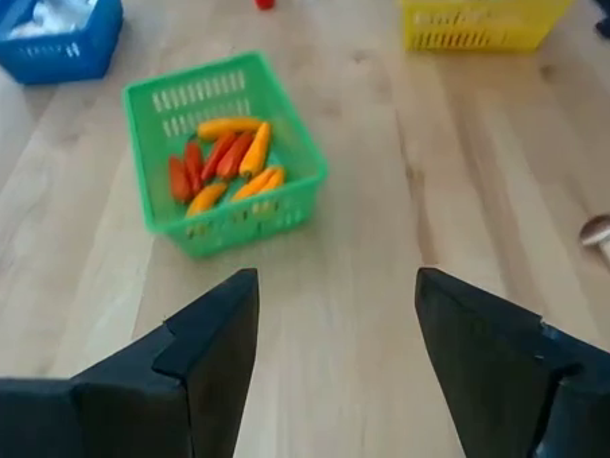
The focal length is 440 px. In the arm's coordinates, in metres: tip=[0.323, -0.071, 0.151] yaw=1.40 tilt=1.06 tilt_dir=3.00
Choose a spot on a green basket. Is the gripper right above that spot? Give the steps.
Green basket: pixel (228, 88)
Going straight down, the gripper lands at: (331, 450)
Error right in the image ≈ -0.074 m
Error up in the image ≈ 0.260 m
Image right, in the arm's axes = (cos(yaw), sin(yaw)) = (cos(1.40), sin(1.40)) = (0.170, 0.985)
Image up, in the arm's axes = (-sin(yaw), cos(yaw)) = (-0.985, 0.170)
Move = error right × image right + error up × image up = -0.074 × (0.170, 0.985) + 0.260 × (-0.985, 0.170) = (-0.269, -0.029) m
Target = tip + move = (0.323, -0.071) + (-0.269, -0.029) = (0.054, -0.100) m
Distance to move = √((-0.269)² + (-0.029)²) = 0.271 m
Lined up (within 0.02 m)? 0.271 ≥ 0.02, so no
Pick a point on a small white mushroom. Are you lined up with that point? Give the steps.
Small white mushroom: pixel (601, 231)
Going straight down, the gripper lands at: (331, 450)
Error right in the image ≈ 0.173 m
Error up in the image ≈ 0.115 m
Image right, in the arm's axes = (cos(yaw), sin(yaw)) = (cos(1.40), sin(1.40)) = (0.170, 0.985)
Image up, in the arm's axes = (-sin(yaw), cos(yaw)) = (-0.985, 0.170)
Move = error right × image right + error up × image up = 0.173 × (0.170, 0.985) + 0.115 × (-0.985, 0.170) = (-0.084, 0.190) m
Target = tip + move = (0.323, -0.071) + (-0.084, 0.190) = (0.239, 0.119) m
Distance to move = √((-0.084)² + 0.190²) = 0.208 m
Lined up (within 0.02 m)? 0.208 ≥ 0.02, so no
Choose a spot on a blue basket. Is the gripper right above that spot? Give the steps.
Blue basket: pixel (47, 59)
Going straight down, the gripper lands at: (331, 450)
Error right in the image ≈ -0.259 m
Error up in the image ≈ 0.330 m
Image right, in the arm's axes = (cos(yaw), sin(yaw)) = (cos(1.40), sin(1.40)) = (0.170, 0.985)
Image up, in the arm's axes = (-sin(yaw), cos(yaw)) = (-0.985, 0.170)
Move = error right × image right + error up × image up = -0.259 × (0.170, 0.985) + 0.330 × (-0.985, 0.170) = (-0.369, -0.199) m
Target = tip + move = (0.323, -0.071) + (-0.369, -0.199) = (-0.046, -0.270) m
Distance to move = √((-0.369)² + (-0.199)²) = 0.419 m
Lined up (within 0.02 m)? 0.419 ≥ 0.02, so no
